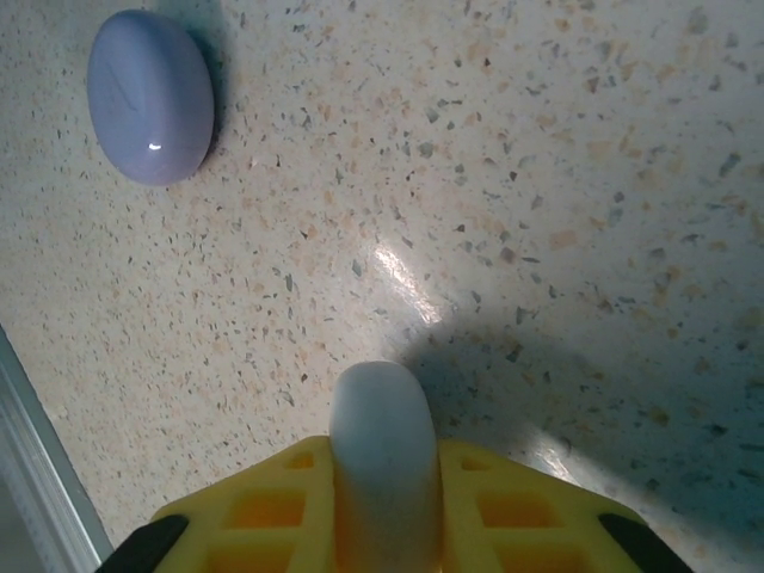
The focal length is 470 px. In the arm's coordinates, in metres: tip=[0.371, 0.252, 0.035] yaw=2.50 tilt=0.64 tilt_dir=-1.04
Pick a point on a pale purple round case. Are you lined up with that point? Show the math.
Pale purple round case: pixel (149, 86)
Going straight down, the gripper lands at: (449, 415)
Offset right in the picture ≈ -0.082 m
Offset up in the picture ≈ 0.082 m
Picture right, in the arm's axes = (cos(yaw), sin(yaw)) = (cos(2.50), sin(2.50)) = (-0.801, 0.598)
Picture up, in the arm's axes = (-sin(yaw), cos(yaw)) = (-0.598, -0.801)
Move = offset right × picture right + offset up × picture up = -0.082 × (-0.801, 0.598) + 0.082 × (-0.598, -0.801) = (0.017, -0.115) m
New position = tip + move = (0.371, 0.252) + (0.017, -0.115) = (0.388, 0.137) m
Length of the move = √(0.017² + (-0.115)²) = 0.116 m
Lined up (within 0.02 m)? 0.116 ≥ 0.02, so no
